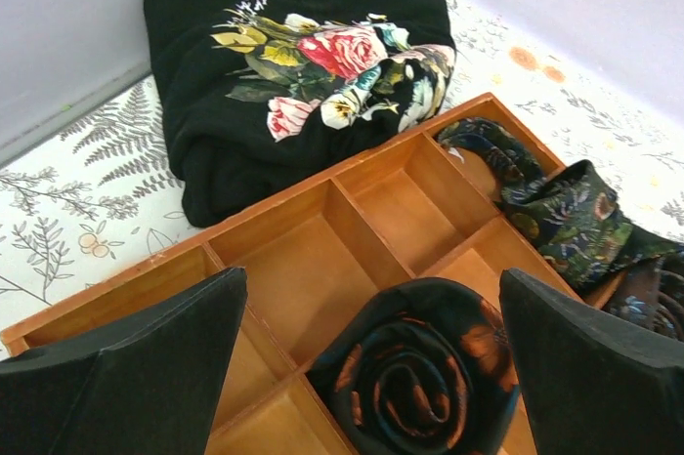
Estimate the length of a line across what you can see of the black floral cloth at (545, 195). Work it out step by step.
Real size ≈ 16.2 cm
Endpoints: (457, 121), (628, 265)
Size in the image = sqrt((628 - 457)^2 + (265 - 121)^2) = 224 px
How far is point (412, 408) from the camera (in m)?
0.200
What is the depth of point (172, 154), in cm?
25.3
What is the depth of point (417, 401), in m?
0.202
